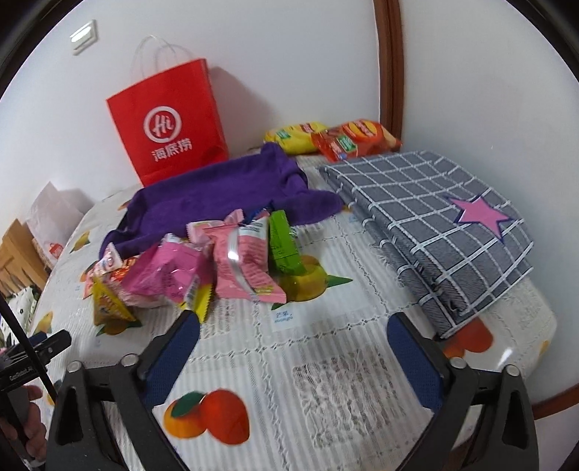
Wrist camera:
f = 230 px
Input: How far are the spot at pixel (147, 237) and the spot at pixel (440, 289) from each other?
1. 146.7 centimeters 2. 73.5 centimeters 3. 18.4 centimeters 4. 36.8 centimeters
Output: 4
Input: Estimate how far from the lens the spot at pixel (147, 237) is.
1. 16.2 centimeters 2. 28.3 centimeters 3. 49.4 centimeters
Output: 2
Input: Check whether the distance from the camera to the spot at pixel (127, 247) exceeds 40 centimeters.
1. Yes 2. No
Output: 2
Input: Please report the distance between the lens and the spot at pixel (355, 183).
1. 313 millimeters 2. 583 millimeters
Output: 1
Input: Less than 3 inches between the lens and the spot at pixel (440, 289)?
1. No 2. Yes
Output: 1
